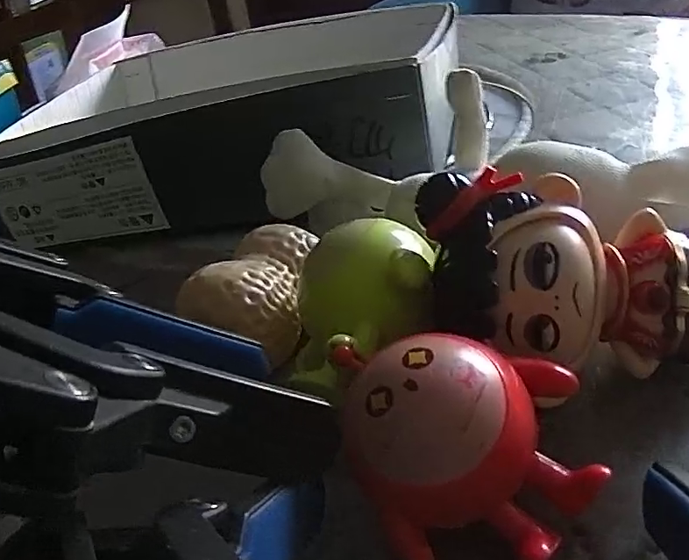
* **nearer the camera, the point at (665, 416) or the point at (80, 140):** The point at (665, 416).
* **the point at (402, 233) camera range:** 20.8 cm.
* **the point at (314, 122) z distance from camera:** 29.6 cm.
* **the point at (358, 418)/the point at (227, 520) farther from lens:** The point at (358, 418).
* **measured depth of the point at (548, 523):** 15.9 cm.
